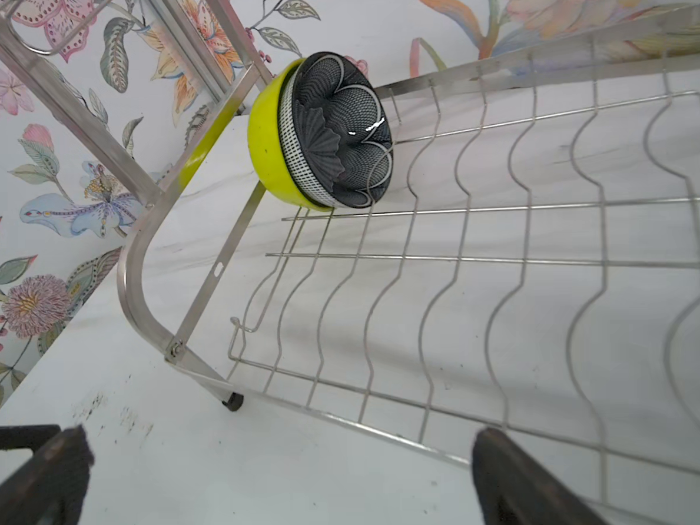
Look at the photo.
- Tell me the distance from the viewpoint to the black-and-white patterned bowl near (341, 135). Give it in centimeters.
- 34.4cm.
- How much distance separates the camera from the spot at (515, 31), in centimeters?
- 41.4cm.
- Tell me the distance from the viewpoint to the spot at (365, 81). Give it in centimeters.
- 32.2cm.
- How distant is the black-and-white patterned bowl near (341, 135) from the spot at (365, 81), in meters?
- 0.046m.
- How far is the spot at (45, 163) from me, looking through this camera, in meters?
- 0.490m.
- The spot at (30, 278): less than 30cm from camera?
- Nope.
